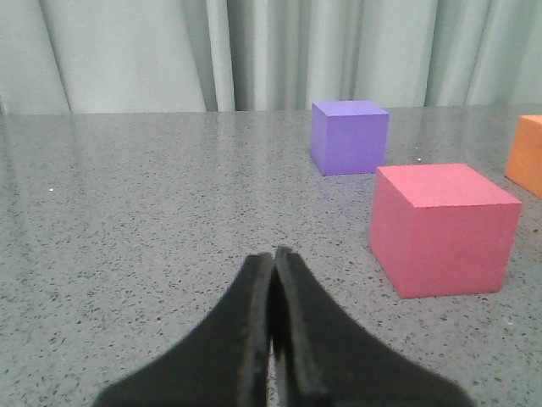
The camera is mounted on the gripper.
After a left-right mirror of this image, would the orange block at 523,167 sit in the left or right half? left
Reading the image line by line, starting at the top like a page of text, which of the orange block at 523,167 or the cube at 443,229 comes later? the cube
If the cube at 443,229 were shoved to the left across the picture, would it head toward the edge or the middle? the middle
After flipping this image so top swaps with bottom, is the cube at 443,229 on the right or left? right
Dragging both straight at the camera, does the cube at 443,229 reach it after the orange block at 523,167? no
